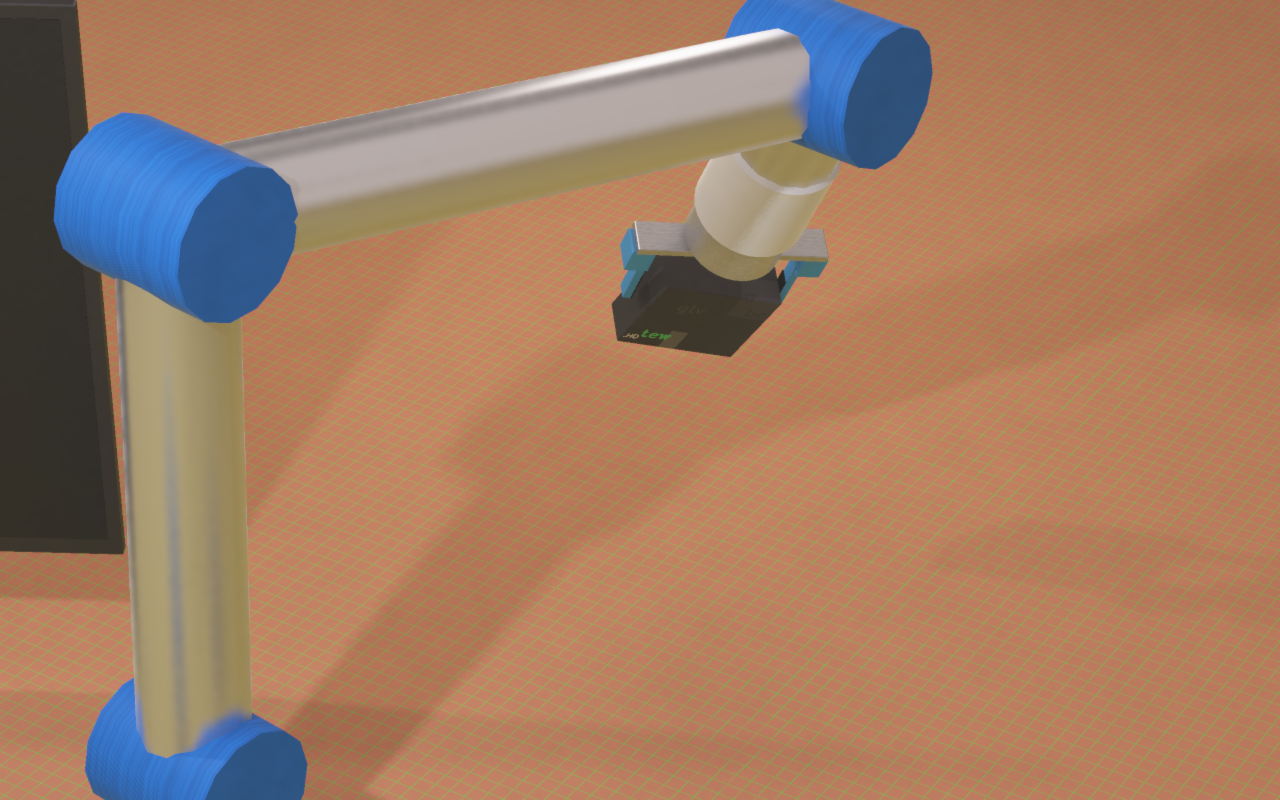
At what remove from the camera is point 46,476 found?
7.026 ft

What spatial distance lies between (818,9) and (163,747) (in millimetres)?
567

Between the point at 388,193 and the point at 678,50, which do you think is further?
the point at 678,50

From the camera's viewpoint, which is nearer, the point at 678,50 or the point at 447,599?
the point at 678,50

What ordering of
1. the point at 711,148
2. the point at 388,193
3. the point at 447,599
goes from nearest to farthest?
1. the point at 388,193
2. the point at 711,148
3. the point at 447,599

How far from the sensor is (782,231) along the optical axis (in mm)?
2119

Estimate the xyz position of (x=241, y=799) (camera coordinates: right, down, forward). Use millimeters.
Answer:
(-226, 227, 1968)

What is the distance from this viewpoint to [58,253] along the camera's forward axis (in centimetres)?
205.7

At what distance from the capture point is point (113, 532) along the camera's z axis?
2.162m

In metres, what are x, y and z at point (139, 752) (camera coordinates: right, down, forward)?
(-0.284, 0.200, 1.972)

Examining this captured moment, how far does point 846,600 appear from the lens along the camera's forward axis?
91.36 inches

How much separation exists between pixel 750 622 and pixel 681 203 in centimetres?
58.0

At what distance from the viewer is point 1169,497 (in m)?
2.429

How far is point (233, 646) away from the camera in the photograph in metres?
1.936

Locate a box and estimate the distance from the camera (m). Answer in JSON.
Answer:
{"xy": [694, 308], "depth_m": 2.227}

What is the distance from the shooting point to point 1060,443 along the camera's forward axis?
248.8 cm

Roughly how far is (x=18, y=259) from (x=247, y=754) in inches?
13.21

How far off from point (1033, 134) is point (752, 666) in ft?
2.599
